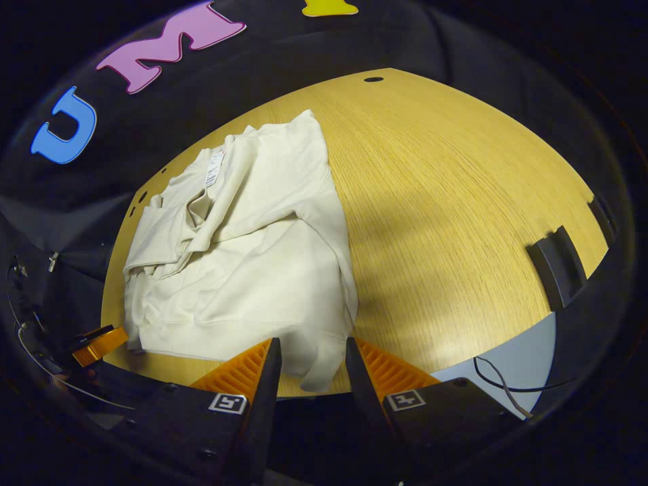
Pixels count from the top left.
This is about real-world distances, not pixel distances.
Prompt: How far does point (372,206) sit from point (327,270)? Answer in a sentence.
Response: Taking depth into account, point (327,270) and point (372,206) are 3.6 in apart.

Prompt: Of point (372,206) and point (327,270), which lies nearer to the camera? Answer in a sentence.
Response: Of point (327,270) and point (372,206), the one nearer the lens is point (327,270).

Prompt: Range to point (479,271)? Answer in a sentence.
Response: Measured from the camera, point (479,271) is 5.9 in away.

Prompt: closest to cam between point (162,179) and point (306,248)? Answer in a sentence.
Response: In the depth comparison of point (162,179) and point (306,248), the closer one is point (306,248).

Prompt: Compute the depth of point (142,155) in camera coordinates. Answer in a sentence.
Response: Point (142,155) lies at roughly 18.7 in from the camera.

